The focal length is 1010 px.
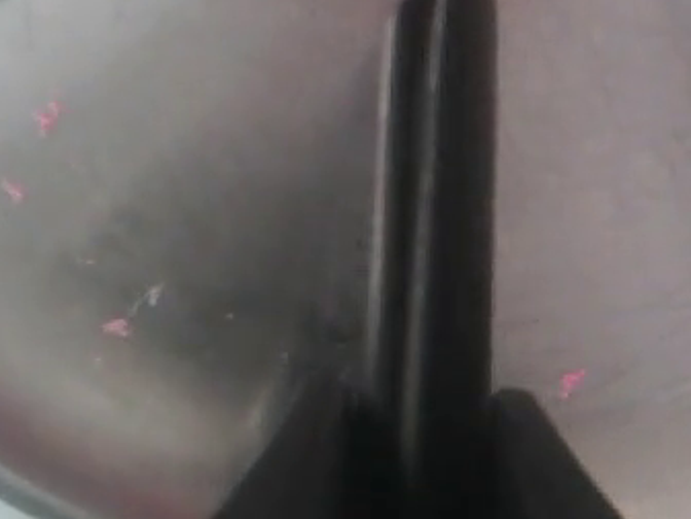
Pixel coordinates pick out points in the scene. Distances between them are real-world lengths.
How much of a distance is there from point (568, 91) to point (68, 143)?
2.84 inches

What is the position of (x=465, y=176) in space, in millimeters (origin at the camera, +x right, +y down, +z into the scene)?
(14, -10, 118)

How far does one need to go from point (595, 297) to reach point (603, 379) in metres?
0.012

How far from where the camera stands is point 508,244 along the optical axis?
147mm

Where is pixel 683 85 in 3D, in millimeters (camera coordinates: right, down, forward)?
(51, -26, 149)

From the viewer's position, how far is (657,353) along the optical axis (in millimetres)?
145

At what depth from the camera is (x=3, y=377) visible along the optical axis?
0.458 ft

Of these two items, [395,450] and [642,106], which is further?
[642,106]

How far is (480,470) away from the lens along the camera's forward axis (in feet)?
0.335

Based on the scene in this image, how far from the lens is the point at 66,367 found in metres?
0.141

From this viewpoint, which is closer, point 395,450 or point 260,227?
point 395,450

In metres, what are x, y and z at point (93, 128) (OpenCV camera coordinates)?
(-0.035, -0.018, 0.146)

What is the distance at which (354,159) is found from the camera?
147 millimetres

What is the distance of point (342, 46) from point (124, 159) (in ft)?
0.114

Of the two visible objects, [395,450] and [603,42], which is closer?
[395,450]

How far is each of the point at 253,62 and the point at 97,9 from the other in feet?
0.075

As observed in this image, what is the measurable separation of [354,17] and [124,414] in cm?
6.5

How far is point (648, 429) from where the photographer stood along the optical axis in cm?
14.3

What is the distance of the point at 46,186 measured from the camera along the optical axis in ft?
0.477

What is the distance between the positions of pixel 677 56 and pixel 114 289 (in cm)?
8.9

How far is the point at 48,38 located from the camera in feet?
0.480
